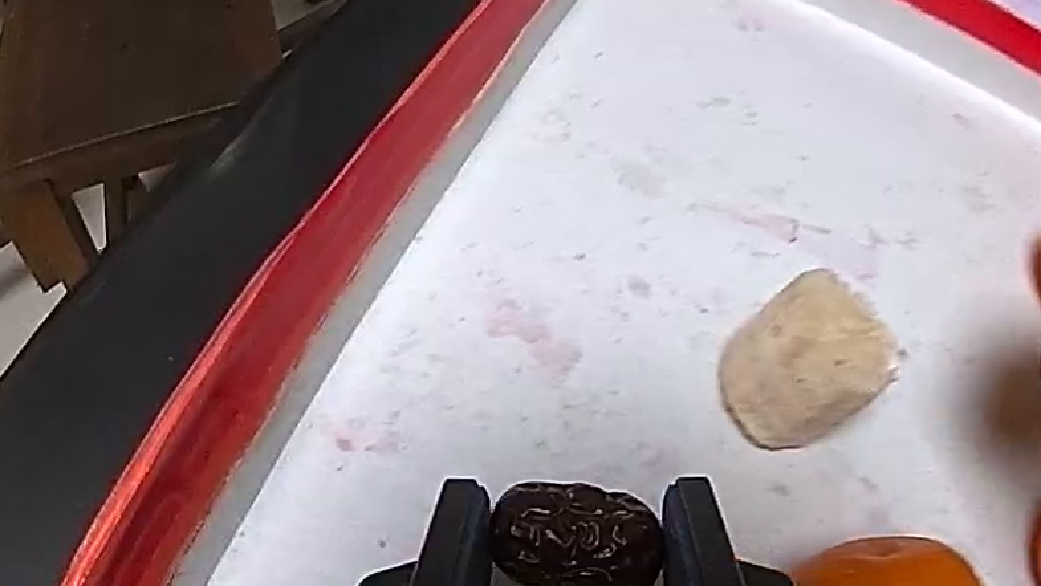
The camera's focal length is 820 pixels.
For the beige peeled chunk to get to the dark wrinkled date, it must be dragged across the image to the left.
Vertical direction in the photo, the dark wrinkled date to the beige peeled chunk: up.
